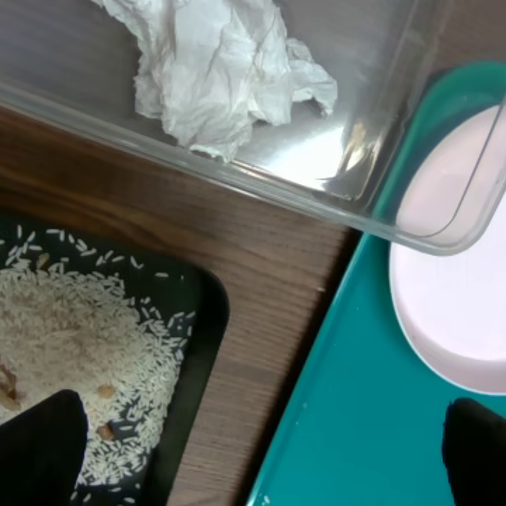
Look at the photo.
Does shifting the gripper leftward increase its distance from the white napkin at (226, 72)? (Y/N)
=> N.
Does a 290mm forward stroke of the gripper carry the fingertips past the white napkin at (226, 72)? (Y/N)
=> Y.
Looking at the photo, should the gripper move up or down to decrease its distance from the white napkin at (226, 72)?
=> Up.
